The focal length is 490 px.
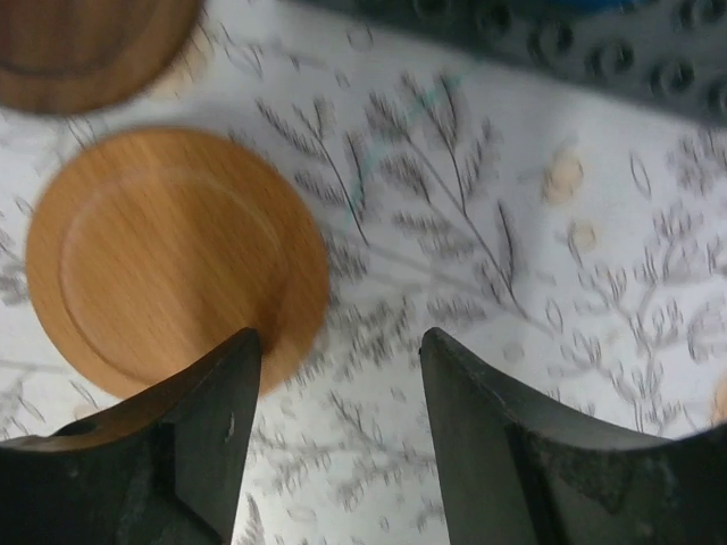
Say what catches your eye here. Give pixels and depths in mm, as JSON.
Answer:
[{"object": "light coaster", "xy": [175, 256], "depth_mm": 142}, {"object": "dark block baseplate", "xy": [596, 47], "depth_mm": 125}]

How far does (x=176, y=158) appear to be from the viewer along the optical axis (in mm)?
135

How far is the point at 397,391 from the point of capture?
163mm

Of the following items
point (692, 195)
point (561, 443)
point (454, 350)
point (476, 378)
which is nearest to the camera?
point (561, 443)

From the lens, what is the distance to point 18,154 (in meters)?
0.138

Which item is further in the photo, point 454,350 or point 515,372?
point 515,372

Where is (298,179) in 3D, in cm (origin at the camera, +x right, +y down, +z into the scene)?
(-1.9, -2.7, 14.2)

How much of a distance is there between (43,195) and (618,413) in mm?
195

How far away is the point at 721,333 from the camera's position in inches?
6.24

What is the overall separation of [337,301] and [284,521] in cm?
8.9

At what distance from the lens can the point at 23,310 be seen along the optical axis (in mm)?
152

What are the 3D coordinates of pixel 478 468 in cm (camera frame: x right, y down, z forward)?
(2.0, 3.5, 8.8)

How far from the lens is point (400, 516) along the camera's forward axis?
17.8 centimetres

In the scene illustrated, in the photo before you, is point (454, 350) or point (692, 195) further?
point (692, 195)

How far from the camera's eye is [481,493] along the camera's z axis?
0.087 metres

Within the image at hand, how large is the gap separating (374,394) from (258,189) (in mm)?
76

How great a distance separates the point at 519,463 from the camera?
0.067 meters

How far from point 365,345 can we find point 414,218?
0.142 ft
